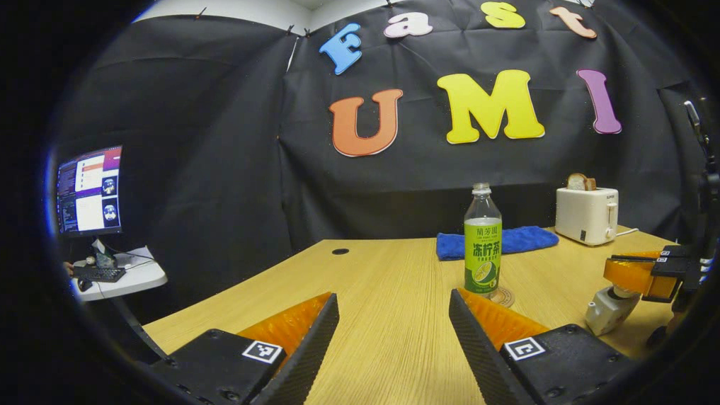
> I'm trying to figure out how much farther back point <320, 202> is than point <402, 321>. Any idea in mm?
581 millimetres
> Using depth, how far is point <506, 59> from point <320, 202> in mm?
926 millimetres
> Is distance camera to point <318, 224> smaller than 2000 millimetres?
yes
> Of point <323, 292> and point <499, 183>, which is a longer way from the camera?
point <499, 183>
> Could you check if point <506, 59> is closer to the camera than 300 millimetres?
no
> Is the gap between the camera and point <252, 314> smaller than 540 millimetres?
yes
